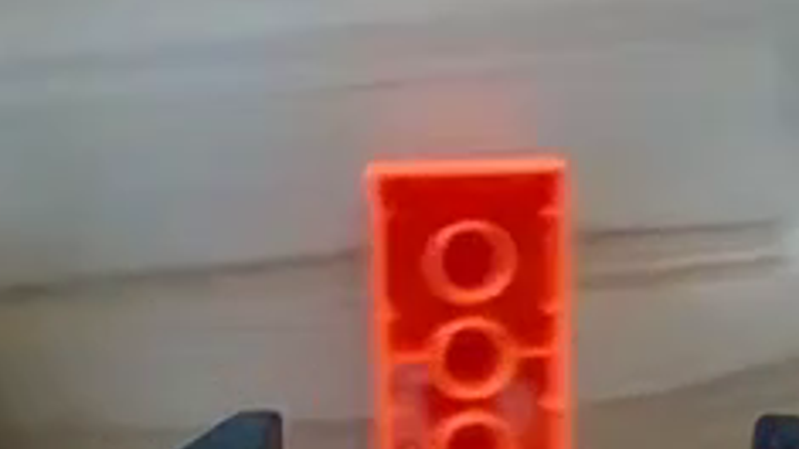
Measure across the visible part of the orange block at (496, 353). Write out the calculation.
Physical size: about 3.2 cm
Edges: (377, 357), (570, 351)
Size in pixels = sqrt((570 - 377)^2 + (357 - 351)^2) = 193 px
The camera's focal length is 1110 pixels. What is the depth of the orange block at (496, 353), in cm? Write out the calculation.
Distance = focal length * physical size / size in pixels = 1110 * 3.2 / 193 = 18.4 cm
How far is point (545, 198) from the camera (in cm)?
17.9
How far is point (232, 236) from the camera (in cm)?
19.6
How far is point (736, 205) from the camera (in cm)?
20.3
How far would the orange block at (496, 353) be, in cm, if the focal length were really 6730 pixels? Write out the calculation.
Distance = focal length * physical size / size in pixels = 6730 * 3.2 / 193 = 111.6 cm
